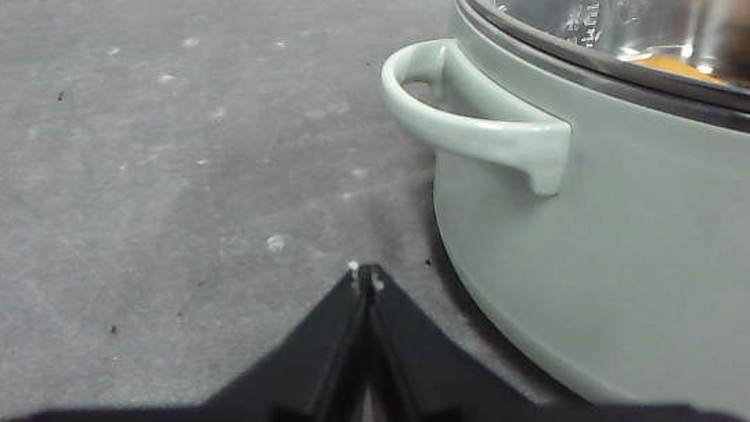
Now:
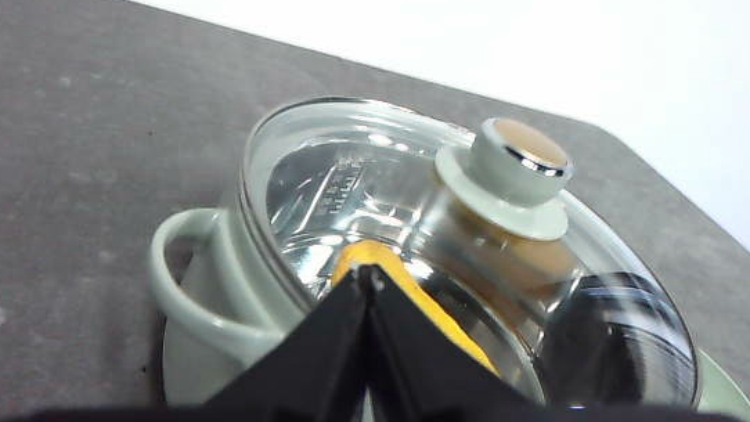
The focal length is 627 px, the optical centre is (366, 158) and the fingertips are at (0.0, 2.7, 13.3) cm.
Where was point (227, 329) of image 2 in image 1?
[496, 131]
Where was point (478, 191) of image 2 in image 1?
out of view
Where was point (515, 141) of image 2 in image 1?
out of view
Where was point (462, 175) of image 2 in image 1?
out of view
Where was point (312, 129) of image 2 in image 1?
out of view
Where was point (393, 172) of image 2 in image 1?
out of view
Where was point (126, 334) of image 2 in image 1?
[400, 234]
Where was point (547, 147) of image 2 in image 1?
out of view
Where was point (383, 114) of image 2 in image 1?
out of view
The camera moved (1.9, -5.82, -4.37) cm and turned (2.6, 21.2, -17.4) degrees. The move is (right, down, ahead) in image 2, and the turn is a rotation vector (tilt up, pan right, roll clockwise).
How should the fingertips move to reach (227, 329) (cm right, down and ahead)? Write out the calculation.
Match in image 1: (496, 131)
Lens distortion: small
Corrected for the turn = (496, 131) rotated by (-2.6, -21.2, 17.4) degrees = (263, 164)
Parallax in y = 164 − 329 = -165 px
Pixels from centre = 164 − 158 = 6 px
Depth = (focal length × move down − pixels from centre × move ahead) ÷ parallax = (627 × (-5.82) − 6 × (-4.37)) ÷ (-165) = (-3649.14 − (-26.22)) ÷ (-165) = -3622.92 ÷ (-165) = 22.0 cm
Right of the camera = (x − centre x) × depth ÷ focal length = (227 − 366) × 22.0 ÷ 627 = -4.9 cm
Down from the camera = (y − centre y) × depth ÷ focal length = (329 − 158) × 22.0 ÷ 627 = 6.0 cm
From the fingertips = (right, down, depth) − fingertips = (-4.9, 6.0, 22.0) − (0.0, 2.7, 13.3) = (-4.9, 3.3, 8.7) cm
If I closed now, would that point be between the fingertips? no
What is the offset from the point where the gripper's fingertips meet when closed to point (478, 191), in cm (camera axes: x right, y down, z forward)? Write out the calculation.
Match in image 1: out of view, so can't triangulate
Depth ≈ 28.1 cm
Right of the camera = (x − centre x) × depth ÷ focal length = (478 − 366) × 28.1 ÷ 627 = 5.0 cm
Down from the camera = (y − centre y) × depth ÷ focal length = (191 − 158) × 28.1 ÷ 627 = 1.5 cm
From the fingertips = (right, down, depth) − fingertips = (5.0, 1.5, 28.1) − (0.0, 2.7, 13.3) = (5.0, -1.2, 14.8) cm
If I closed now, would that point be between the fingertips? no
